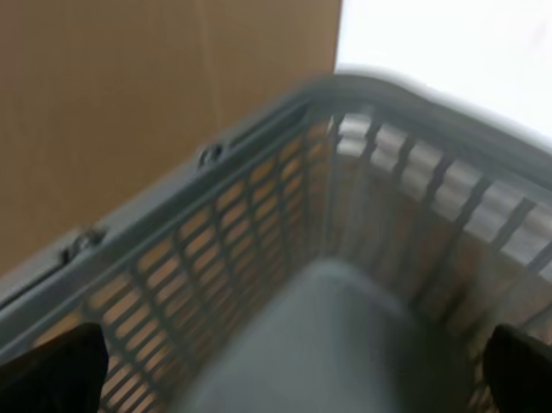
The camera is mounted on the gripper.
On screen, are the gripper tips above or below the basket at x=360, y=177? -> below
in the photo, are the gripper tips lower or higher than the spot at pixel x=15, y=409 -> higher
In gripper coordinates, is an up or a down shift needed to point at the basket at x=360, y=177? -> down
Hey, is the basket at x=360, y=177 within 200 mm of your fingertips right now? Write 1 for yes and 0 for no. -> 0
